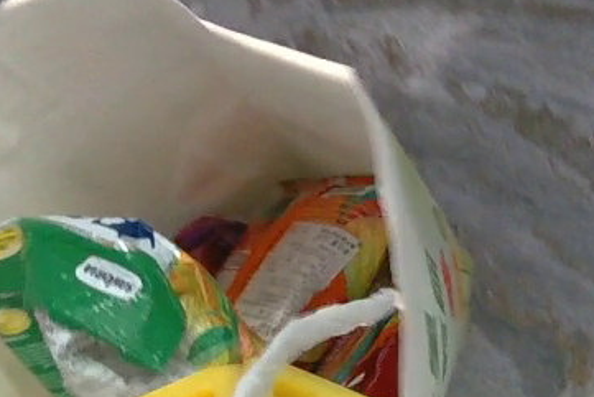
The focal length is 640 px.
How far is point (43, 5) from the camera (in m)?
0.251
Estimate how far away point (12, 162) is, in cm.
28.2
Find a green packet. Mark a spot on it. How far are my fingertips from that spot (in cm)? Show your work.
Where the fingertips would meet: at (243, 395), depth ~ 9.3 cm
Green packet: at (104, 308), depth ~ 19.0 cm
Ahead = object depth - fingertip depth = 19.0 - 9.3 = 9.7 cm
Right of the fingertips ~ -4.0 cm
Down from the fingertips ~ 1.1 cm
Straight-line distance = sqrt(ahead**2 + right**2 + down**2) = sqrt(9.7**2 + (-4.0)**2 + 1.1**2) = 10.5 cm
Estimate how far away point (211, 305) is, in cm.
20.3
